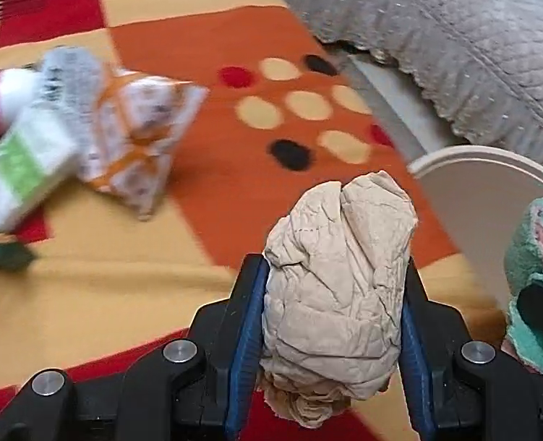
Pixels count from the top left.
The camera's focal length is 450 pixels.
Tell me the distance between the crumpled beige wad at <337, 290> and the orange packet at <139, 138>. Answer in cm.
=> approximately 17.7 cm
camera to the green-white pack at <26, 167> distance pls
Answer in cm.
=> approximately 24.3 cm
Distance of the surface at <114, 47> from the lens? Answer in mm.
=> approximately 377 mm
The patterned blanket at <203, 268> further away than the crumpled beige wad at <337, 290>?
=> yep
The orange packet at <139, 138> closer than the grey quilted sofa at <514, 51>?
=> yep
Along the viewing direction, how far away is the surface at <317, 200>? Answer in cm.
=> approximately 10.9 cm
